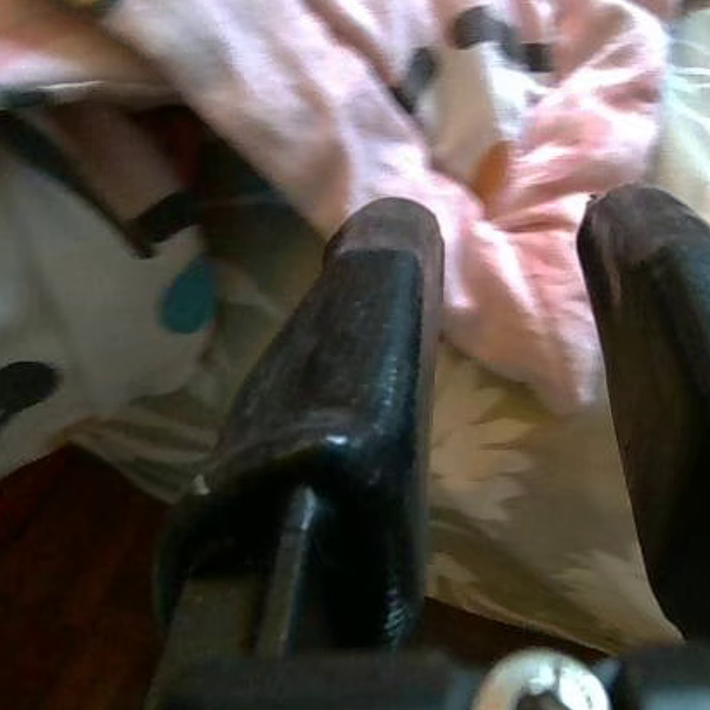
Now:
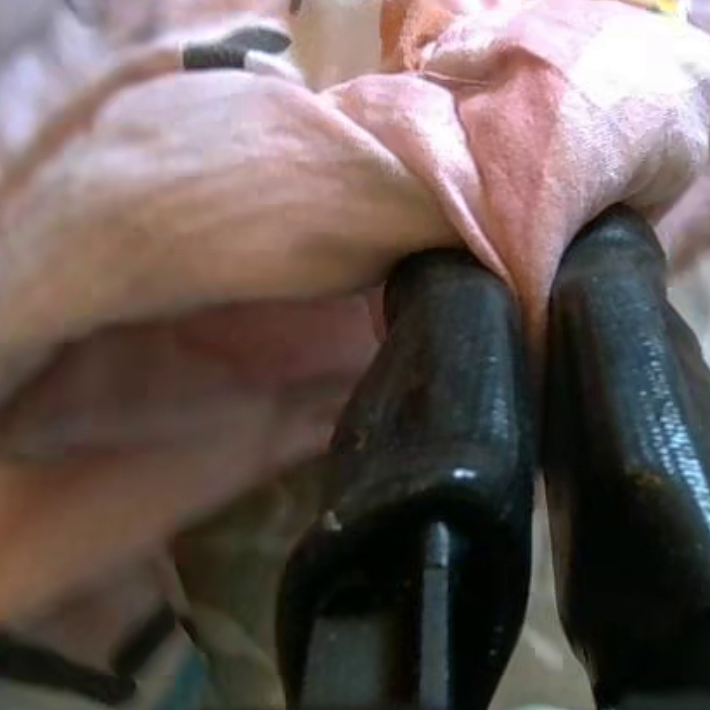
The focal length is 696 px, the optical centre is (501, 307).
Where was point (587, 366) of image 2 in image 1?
on the gripper
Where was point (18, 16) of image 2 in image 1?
out of view
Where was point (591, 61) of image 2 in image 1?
out of view
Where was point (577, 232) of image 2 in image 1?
moved
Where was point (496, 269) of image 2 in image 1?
moved
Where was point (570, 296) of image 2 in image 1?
on the gripper
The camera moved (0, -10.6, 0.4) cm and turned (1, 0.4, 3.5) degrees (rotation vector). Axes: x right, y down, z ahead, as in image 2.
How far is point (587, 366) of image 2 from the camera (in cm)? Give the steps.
Match in image 1: it moves with the camera, so can't triangulate
Depth by eye: about 6.1 cm
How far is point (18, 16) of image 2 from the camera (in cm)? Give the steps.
Match in image 1: out of view, so can't triangulate
Depth by eye: about 32.9 cm
